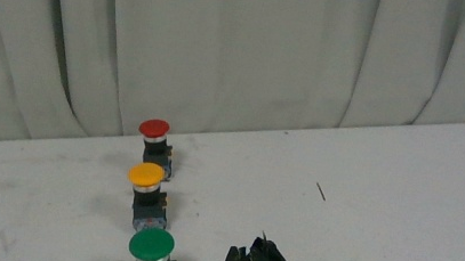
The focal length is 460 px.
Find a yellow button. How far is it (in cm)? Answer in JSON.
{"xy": [144, 176], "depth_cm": 47.2}
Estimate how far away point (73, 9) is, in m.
0.569
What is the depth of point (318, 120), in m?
0.696
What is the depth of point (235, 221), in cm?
52.4
